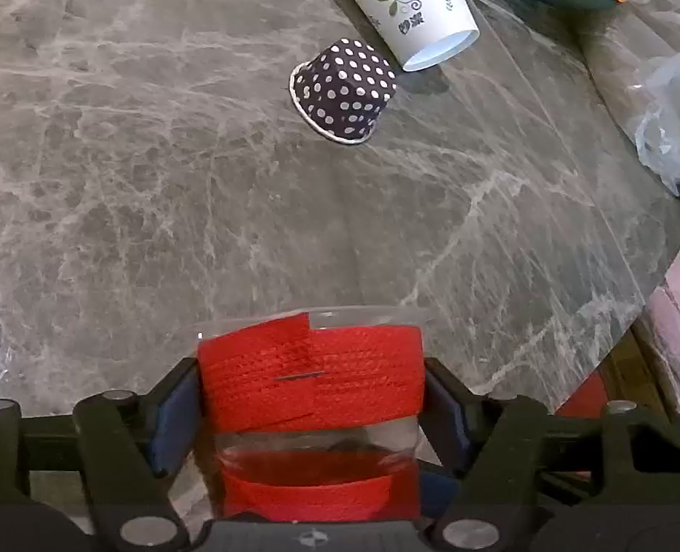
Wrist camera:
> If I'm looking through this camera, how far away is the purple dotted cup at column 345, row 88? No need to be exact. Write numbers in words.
Twenty-three centimetres
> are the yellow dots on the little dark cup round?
they're round, but the dots are white, not yellow.
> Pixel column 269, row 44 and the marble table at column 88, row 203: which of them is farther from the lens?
Pixel column 269, row 44
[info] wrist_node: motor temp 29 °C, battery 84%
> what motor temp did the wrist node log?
it logged a motor temp of 29 °c.
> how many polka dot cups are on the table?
just one
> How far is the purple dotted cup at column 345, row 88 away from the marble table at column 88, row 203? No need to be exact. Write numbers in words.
Twelve centimetres
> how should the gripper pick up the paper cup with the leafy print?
squeeze it gently so the thin sides don't get crushed.
